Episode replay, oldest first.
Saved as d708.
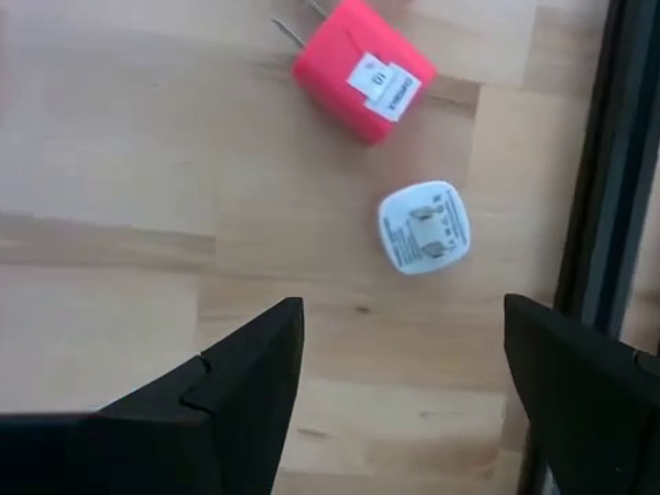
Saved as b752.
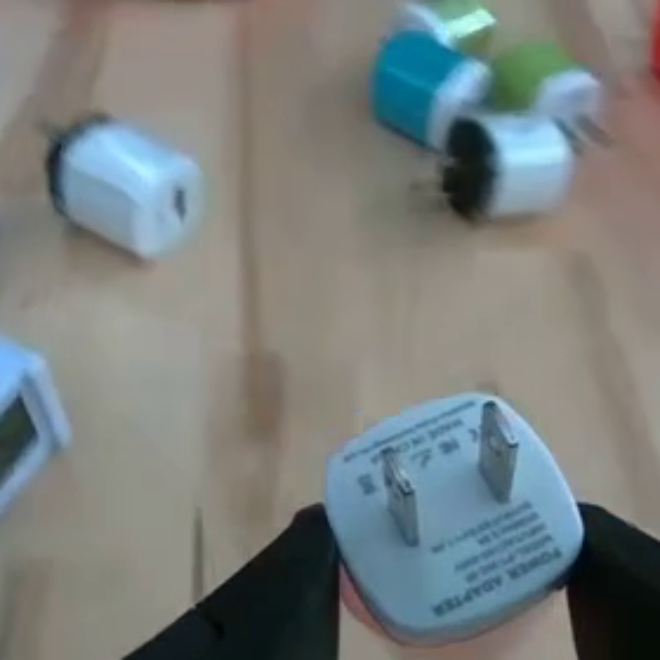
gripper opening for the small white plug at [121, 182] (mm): 33
